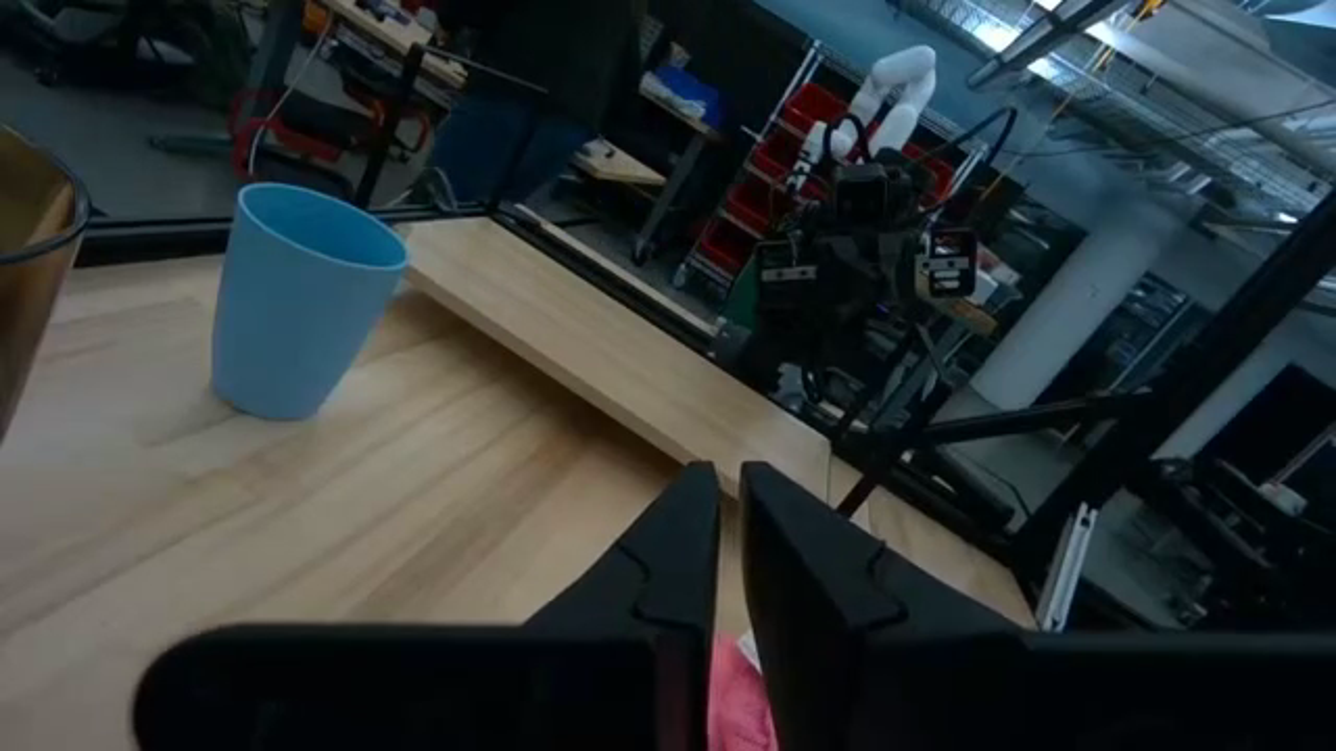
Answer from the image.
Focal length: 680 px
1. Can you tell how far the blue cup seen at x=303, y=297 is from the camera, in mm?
around 306 mm
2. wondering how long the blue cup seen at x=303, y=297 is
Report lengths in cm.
around 11.8 cm
